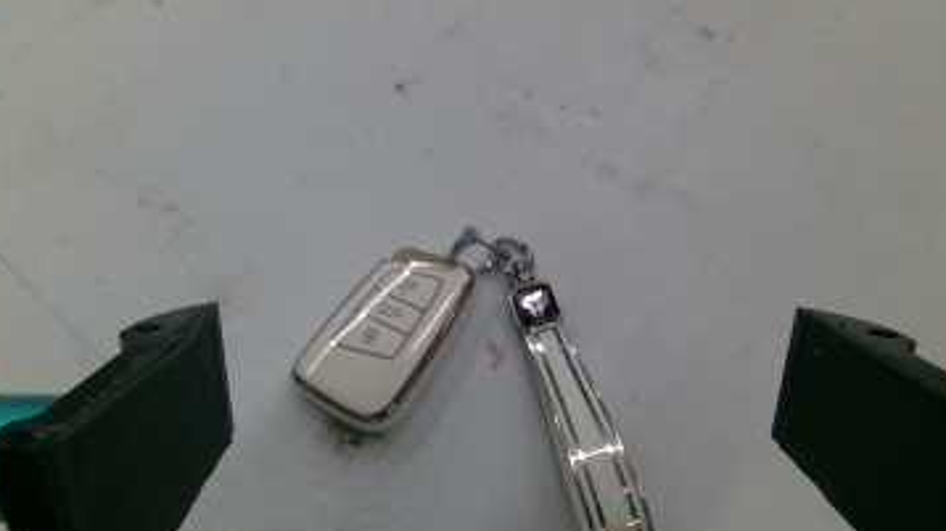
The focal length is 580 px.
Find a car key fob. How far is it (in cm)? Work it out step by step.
Pixel: (360, 371)
Edge pixels: (330, 413), (447, 256)
Apparent size = √((447 - 330)² + (413 - 256)²) = 196 px
Actual size ≈ 6.8 cm
Depth = focal length · actual size / apparent size = 580 · 6.8 / 196 = 20.1 cm
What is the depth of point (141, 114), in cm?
27.1
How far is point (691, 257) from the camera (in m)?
0.215
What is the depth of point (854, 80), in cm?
24.8
